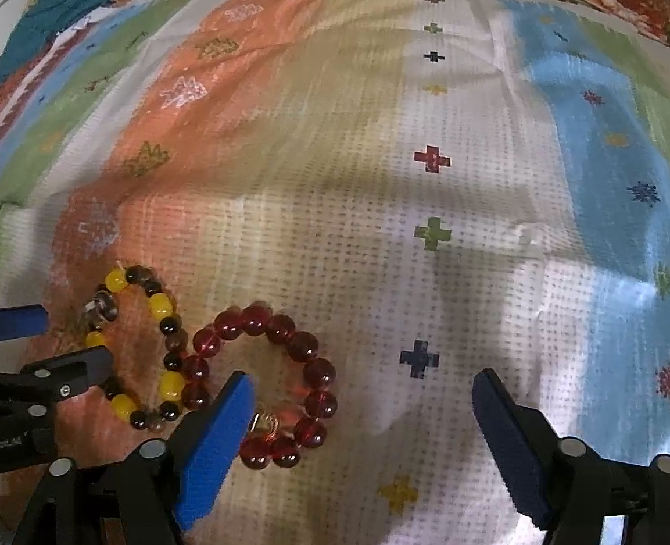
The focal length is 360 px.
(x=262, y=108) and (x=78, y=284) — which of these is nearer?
(x=78, y=284)

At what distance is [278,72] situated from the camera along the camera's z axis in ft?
0.776

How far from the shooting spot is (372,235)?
16.3 centimetres

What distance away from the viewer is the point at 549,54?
23.8 cm

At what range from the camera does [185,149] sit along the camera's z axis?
21.1cm

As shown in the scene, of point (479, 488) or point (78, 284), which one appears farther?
point (78, 284)

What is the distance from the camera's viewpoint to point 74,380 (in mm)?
118

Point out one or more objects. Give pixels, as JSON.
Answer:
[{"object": "red bracelet", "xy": [260, 382]}]

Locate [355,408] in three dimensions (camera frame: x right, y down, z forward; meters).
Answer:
(0.008, 0.055, 0.139)

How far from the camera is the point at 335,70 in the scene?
0.230 metres

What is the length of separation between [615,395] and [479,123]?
173 millimetres

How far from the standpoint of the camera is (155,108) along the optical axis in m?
0.237

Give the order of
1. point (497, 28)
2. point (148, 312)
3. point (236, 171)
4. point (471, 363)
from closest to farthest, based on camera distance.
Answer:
point (471, 363)
point (148, 312)
point (236, 171)
point (497, 28)

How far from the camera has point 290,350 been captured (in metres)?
0.149

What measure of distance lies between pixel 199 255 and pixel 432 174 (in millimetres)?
128

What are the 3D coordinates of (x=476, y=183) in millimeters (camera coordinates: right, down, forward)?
(74, -48, 177)

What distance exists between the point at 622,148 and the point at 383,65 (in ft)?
0.611

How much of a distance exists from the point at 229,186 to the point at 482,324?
0.143 meters
